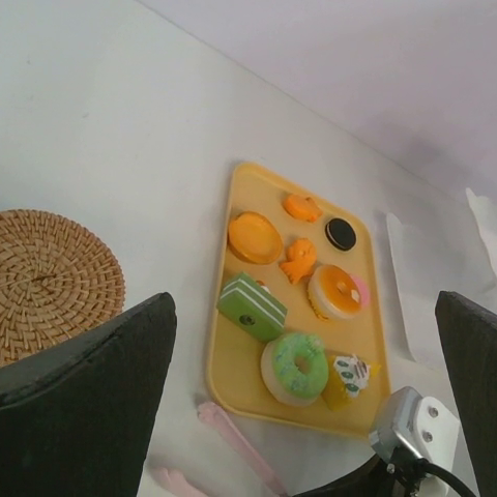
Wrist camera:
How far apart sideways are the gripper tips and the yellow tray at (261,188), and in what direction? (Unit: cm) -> 5.9 centimetres left.
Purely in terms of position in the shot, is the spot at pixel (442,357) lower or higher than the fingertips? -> Lower.
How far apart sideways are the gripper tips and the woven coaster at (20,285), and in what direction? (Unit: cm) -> 15.6 centimetres left.
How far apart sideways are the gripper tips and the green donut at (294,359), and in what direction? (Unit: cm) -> 1.3 centimetres left.
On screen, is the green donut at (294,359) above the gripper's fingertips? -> Nope.
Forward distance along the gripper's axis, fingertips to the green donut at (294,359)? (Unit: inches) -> Around 4.1 inches.
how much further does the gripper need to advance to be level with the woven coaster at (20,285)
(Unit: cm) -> Around 5.7 centimetres.
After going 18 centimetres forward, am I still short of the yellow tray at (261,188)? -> Yep.
